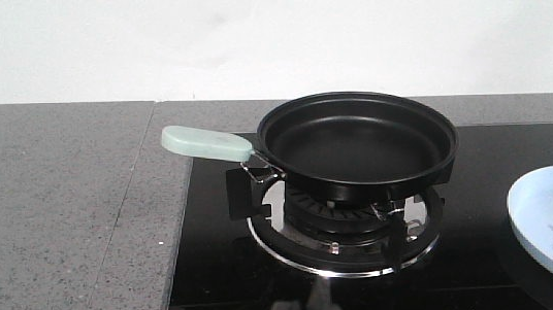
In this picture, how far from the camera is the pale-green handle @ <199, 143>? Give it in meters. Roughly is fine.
Looking through the camera, the pale-green handle @ <199, 143> is about 0.34 m away.
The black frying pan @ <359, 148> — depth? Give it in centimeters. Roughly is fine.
From where the picture was taken, the black frying pan @ <359, 148> is about 46 cm away.
